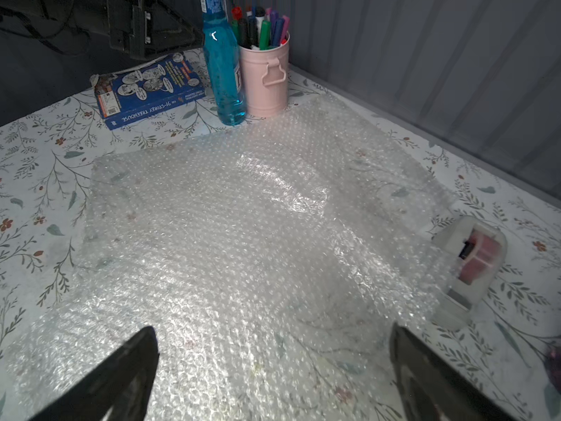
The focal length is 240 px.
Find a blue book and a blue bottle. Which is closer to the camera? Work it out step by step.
Blue book: pixel (143, 91), depth ≈ 45.9 cm
Blue bottle: pixel (220, 48), depth ≈ 34.2 cm
Compare the depths: 34.2 < 45.9
Closer: blue bottle
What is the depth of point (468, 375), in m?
0.24
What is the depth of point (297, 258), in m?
0.31
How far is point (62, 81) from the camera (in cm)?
50.7
